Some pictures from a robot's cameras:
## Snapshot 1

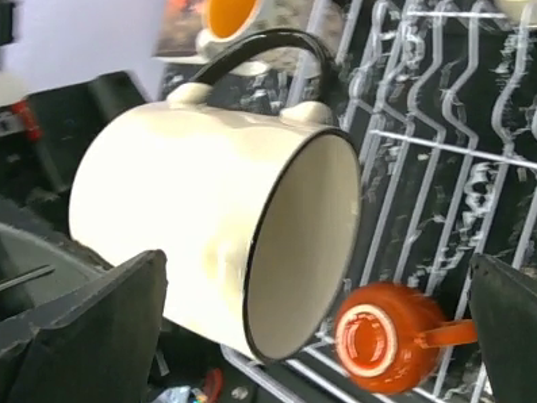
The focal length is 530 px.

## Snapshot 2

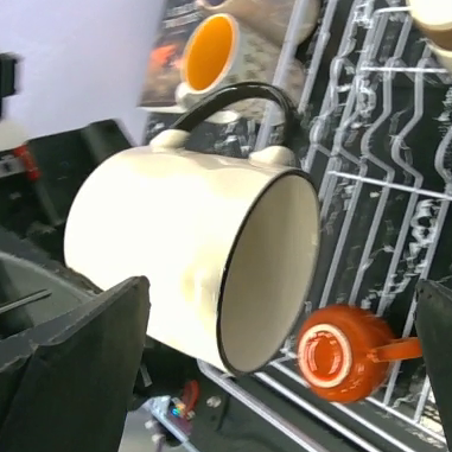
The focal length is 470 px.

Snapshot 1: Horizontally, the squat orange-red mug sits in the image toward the right.
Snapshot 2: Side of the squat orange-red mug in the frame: right.
